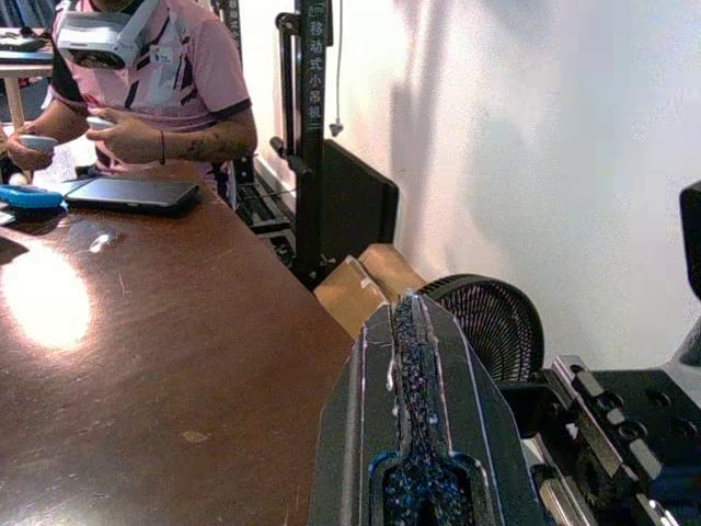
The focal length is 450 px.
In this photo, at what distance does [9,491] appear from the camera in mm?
254

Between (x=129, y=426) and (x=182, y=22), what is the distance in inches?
35.47

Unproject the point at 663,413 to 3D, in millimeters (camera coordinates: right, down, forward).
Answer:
(100, 49, 144)

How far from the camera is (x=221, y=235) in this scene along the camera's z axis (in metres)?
0.54

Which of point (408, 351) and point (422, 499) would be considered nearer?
point (422, 499)

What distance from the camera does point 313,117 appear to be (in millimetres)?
1017

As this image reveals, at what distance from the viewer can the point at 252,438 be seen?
0.965 feet

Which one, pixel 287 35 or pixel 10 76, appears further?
pixel 10 76

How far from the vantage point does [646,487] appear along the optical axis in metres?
0.13

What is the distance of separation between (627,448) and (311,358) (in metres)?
0.26

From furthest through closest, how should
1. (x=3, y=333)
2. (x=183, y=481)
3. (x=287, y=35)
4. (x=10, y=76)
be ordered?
(x=10, y=76)
(x=287, y=35)
(x=3, y=333)
(x=183, y=481)

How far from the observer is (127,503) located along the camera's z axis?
25.1 centimetres

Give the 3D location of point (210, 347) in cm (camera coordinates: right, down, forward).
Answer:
(-11.8, 7.0, 36.5)

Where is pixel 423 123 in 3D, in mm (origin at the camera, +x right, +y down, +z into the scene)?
(161, -330, 1047)

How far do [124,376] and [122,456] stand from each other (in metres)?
0.07

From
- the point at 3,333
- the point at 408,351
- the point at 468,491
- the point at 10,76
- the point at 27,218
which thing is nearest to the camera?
the point at 468,491

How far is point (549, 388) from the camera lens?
0.17 meters

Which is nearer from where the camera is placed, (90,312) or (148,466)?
(148,466)

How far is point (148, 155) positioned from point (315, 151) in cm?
37.1

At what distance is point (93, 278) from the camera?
44.1 cm

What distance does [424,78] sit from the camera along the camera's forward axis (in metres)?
1.02

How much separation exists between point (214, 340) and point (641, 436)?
1.032 ft

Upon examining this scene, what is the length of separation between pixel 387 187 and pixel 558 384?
999mm
